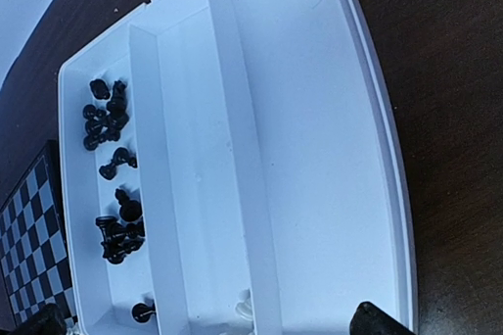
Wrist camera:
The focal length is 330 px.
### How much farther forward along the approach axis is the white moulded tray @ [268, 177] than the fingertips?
roughly 118 millimeters

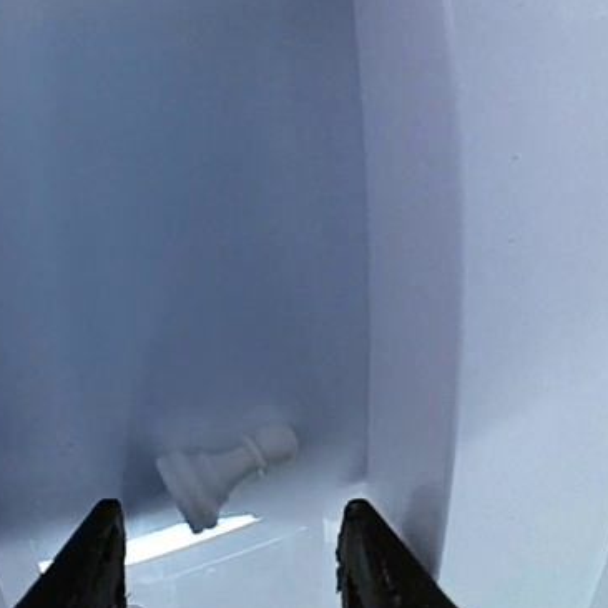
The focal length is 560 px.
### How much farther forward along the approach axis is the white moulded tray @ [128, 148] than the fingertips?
roughly 25 millimeters

